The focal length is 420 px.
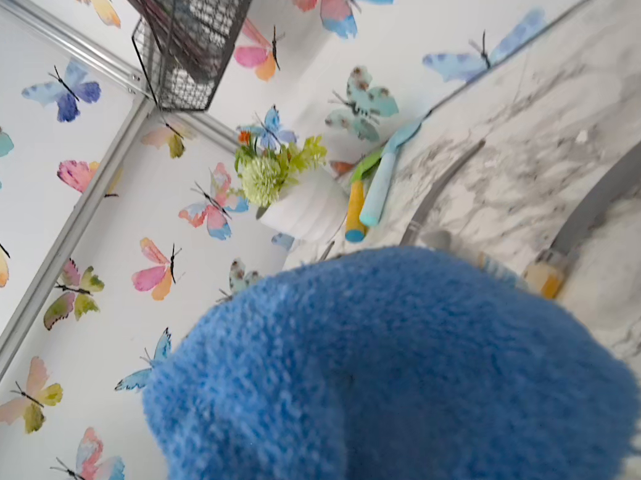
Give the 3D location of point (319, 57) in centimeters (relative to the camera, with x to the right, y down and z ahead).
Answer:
(-0.6, -24.5, 63.1)

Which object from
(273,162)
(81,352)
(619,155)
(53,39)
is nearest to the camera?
(619,155)

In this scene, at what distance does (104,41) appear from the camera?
76.5cm

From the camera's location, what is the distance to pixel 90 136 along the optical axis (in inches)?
30.70

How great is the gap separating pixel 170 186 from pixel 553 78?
0.670m

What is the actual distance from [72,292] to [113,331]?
0.103 metres

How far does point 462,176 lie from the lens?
44.5 centimetres

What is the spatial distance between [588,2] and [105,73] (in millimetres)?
779

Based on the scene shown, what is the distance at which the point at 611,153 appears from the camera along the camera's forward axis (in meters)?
0.307

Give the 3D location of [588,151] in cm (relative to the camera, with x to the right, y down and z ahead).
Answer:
(18.3, -5.6, 32.4)

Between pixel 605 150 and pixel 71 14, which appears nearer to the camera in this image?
pixel 605 150

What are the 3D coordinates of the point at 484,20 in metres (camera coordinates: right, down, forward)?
(0.175, -0.223, 0.507)

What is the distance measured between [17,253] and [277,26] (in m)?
0.586

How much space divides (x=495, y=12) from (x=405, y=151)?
0.556 feet

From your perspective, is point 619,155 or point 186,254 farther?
point 186,254

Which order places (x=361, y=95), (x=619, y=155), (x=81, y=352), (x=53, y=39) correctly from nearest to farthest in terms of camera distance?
(x=619, y=155)
(x=361, y=95)
(x=81, y=352)
(x=53, y=39)

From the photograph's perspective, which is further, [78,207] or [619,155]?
[78,207]

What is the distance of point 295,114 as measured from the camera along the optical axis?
76.2cm

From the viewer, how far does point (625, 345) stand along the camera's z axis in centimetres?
23.5

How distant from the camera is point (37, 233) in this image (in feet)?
2.334

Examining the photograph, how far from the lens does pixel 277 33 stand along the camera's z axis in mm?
623

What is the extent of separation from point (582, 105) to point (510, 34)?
0.638 ft

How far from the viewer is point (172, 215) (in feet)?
2.712
